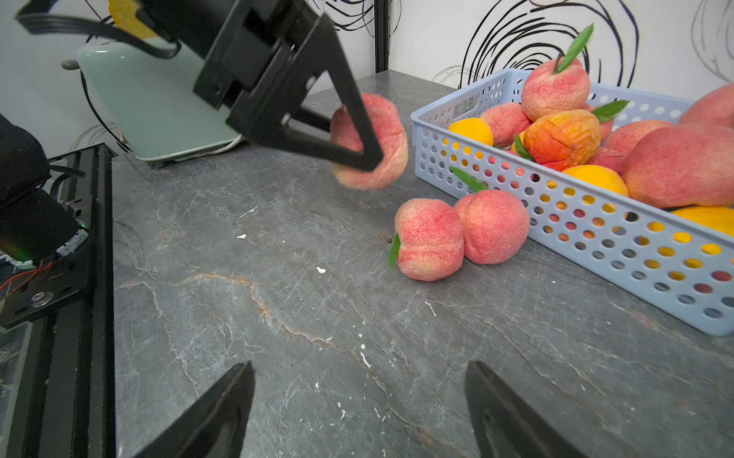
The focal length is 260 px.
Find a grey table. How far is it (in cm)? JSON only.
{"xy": [278, 300], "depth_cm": 25.3}
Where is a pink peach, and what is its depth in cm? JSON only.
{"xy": [392, 135], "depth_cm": 17.0}
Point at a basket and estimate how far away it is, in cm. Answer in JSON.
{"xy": [596, 245], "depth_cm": 23.3}
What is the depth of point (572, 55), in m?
0.303
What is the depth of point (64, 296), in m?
0.259
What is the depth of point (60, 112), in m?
0.475
